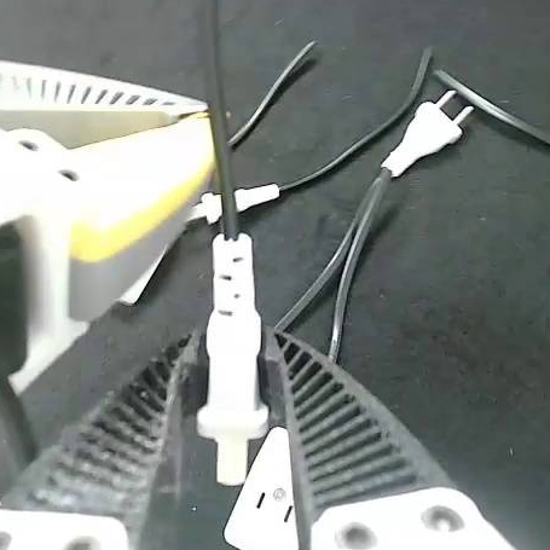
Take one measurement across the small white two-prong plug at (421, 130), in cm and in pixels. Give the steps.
True size ≈ 2.0 cm
Opposite edges: (411, 120), (439, 149)
Size in the image = √((439 − 411)² + (149 − 120)²) = 40 px
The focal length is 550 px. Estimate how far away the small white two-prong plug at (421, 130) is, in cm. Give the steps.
Depth = focal length × true size / size in the image = 550 × 2.0 / 40 = 27.5 cm
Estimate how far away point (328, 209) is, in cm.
28.1
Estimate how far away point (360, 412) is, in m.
0.100
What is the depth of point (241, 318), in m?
0.114
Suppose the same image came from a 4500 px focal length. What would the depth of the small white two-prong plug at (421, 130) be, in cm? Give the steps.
Depth = focal length × true size / size in the image = 4500 × 2.0 / 40 = 225.0 cm
